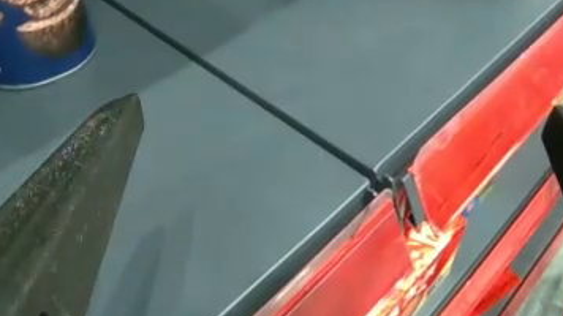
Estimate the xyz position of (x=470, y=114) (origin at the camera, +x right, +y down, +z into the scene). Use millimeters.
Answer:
(98, -22, 262)

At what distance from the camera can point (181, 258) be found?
0.209 meters

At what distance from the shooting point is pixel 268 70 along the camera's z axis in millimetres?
281

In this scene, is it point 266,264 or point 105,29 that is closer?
point 266,264

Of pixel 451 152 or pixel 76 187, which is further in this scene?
pixel 451 152

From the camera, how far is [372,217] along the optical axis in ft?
0.744

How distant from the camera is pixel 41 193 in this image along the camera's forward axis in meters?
0.094

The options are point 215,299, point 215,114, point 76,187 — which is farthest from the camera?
point 215,114

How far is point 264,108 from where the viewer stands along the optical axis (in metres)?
0.263

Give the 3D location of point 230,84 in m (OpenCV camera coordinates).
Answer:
(-0.027, -0.039, 0.275)

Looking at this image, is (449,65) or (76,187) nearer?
(76,187)

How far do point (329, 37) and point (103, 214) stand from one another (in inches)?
8.63

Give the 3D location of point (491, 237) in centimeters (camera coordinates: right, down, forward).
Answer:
(26.8, 10.2, 64.9)

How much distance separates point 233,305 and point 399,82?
148mm

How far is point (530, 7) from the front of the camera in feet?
1.052

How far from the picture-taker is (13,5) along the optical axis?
0.245 m

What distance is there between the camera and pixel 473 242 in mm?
641

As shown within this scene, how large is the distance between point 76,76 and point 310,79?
0.411 feet

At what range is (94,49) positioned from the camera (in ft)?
0.960

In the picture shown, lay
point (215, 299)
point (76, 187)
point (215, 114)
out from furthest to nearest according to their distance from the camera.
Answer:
point (215, 114) > point (215, 299) > point (76, 187)

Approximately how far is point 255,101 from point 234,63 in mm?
31

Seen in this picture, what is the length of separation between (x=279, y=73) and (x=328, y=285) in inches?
4.72

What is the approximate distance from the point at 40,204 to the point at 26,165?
0.166 metres
